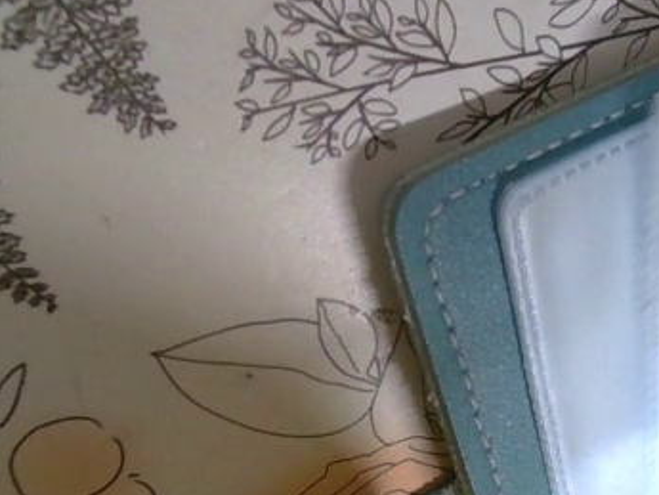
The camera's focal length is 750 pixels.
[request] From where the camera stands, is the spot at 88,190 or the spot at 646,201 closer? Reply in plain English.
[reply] Between the spot at 88,190 and the spot at 646,201, the one closer to the camera is the spot at 88,190.
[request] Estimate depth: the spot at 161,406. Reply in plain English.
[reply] The distance from the camera to the spot at 161,406 is 3.0 inches.
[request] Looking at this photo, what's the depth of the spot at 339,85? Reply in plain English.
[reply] In this image, the depth of the spot at 339,85 is roughly 2.9 inches.
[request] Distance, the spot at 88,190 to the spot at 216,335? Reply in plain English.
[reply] Going straight from the spot at 88,190 to the spot at 216,335 covers 0.8 inches.
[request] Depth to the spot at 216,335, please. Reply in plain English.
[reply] The distance between the lens and the spot at 216,335 is 3.0 inches.
